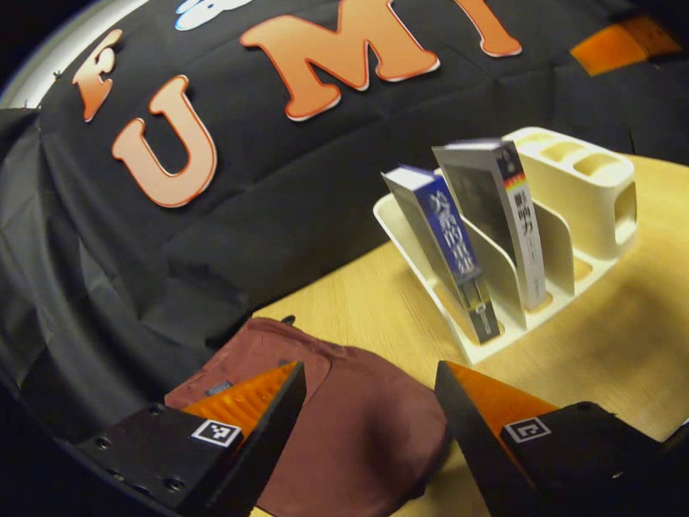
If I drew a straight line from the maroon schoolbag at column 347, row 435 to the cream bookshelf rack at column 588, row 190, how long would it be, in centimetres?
~43.9 cm

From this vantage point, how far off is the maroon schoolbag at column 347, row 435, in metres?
~0.236 m

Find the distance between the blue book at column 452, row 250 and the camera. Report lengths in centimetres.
~24.5 cm

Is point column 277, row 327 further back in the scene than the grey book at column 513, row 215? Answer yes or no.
Yes

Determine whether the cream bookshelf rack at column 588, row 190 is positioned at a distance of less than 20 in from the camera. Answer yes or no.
Yes

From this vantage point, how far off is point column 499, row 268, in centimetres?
~26.8 cm

